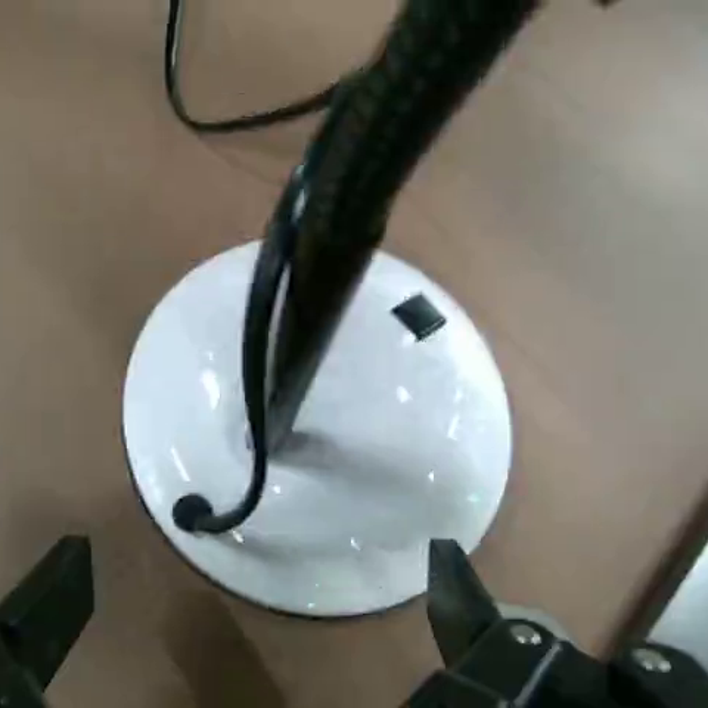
Question: How far is the lamp @ 264,592 from my fingertips? Use a full sentence.
Answer: The lamp @ 264,592 sits 0.029 meters from the gripper's fingertips.

